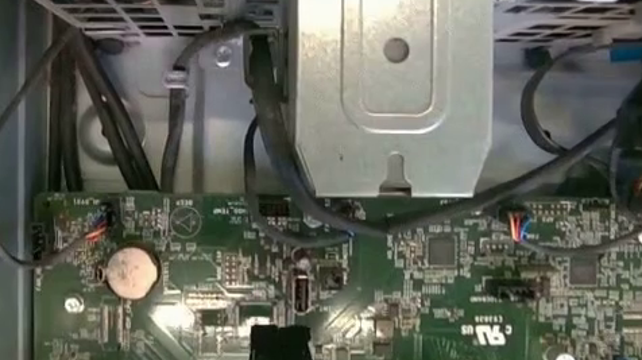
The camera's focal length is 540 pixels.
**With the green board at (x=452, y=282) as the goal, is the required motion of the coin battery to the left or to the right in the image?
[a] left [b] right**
[b] right

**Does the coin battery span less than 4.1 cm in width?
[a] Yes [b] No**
[a] Yes

